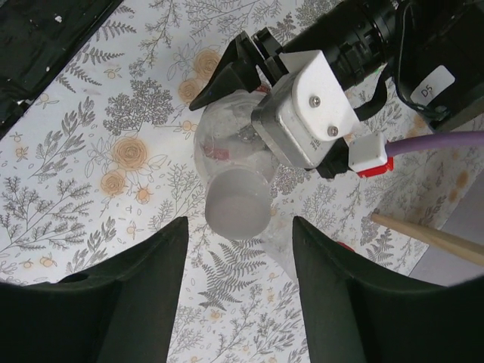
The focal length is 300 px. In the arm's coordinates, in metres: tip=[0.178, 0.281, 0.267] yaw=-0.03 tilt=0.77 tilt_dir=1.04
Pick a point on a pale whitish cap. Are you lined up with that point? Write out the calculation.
Pale whitish cap: at (237, 207)
Spot straight below the gripper: (239, 223)
Error right in the image ≈ -0.003 m
Error up in the image ≈ 0.010 m
Image right, in the arm's axes = (cos(yaw), sin(yaw)) = (cos(-0.03), sin(-0.03)) = (1.000, -0.030)
Image up, in the arm's axes = (-sin(yaw), cos(yaw)) = (0.030, 1.000)
Move = error right × image right + error up × image up = -0.003 × (1.000, -0.030) + 0.010 × (0.030, 1.000) = (-0.003, 0.010) m
Target = tip + move = (0.178, 0.281) + (-0.003, 0.010) = (0.175, 0.291) m
Length of the move = √((-0.003)² + 0.010²) = 0.010 m
Lined up (within 0.02 m)? 0.010 < 0.02, so yes
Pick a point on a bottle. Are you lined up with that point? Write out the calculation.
Bottle: at (225, 141)
Spot straight below the gripper: (239, 223)
Error right in the image ≈ 0.008 m (as if seen from straight overhead; perspective puts the point's pixel left of the landing spot)
Error up in the image ≈ 0.037 m
Image right, in the arm's axes = (cos(yaw), sin(yaw)) = (cos(-0.03), sin(-0.03)) = (1.000, -0.030)
Image up, in the arm's axes = (-sin(yaw), cos(yaw)) = (0.030, 1.000)
Move = error right × image right + error up × image up = 0.008 × (1.000, -0.030) + 0.037 × (0.030, 1.000) = (0.009, 0.037) m
Target = tip + move = (0.178, 0.281) + (0.009, 0.037) = (0.187, 0.318) m
Length of the move = √(0.009² + 0.037²) = 0.038 m
Lined up (within 0.02 m)? 0.038 ≥ 0.02, so no
